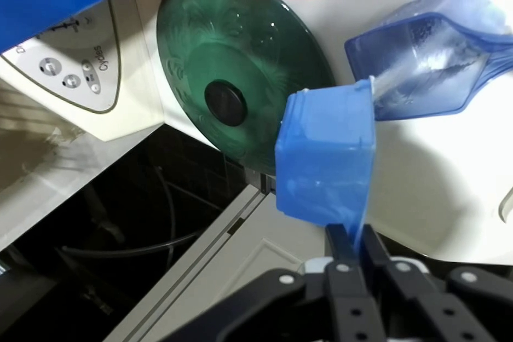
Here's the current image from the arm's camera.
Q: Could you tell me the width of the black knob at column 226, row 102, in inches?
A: 2.1 in
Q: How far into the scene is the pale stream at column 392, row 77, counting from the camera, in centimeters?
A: 26.6 cm
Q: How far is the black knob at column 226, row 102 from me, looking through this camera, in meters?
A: 0.426 m
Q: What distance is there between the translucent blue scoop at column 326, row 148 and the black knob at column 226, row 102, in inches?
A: 11.5 in
